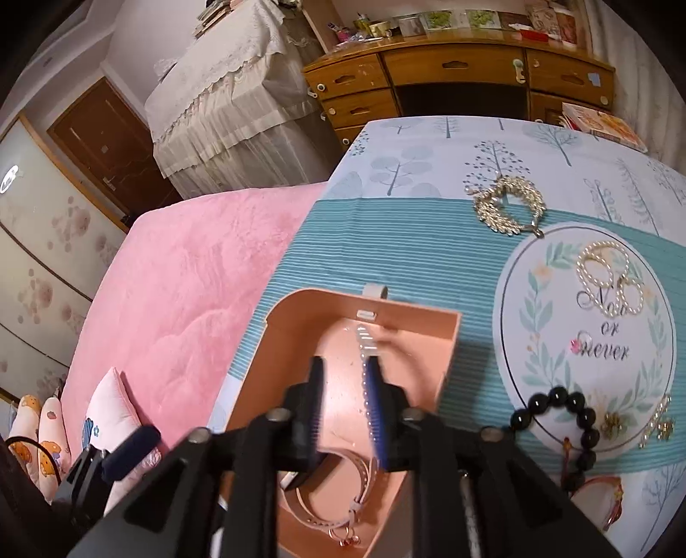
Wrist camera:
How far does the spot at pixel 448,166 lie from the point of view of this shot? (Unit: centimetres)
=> 26.3 centimetres
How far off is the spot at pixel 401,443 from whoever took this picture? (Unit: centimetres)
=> 6.9 centimetres
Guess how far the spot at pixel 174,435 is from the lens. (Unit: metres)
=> 0.381 metres
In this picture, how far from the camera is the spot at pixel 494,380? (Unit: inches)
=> 5.9 inches
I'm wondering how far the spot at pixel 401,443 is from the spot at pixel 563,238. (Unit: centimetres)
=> 22.7 centimetres
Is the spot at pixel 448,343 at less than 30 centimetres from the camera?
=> yes
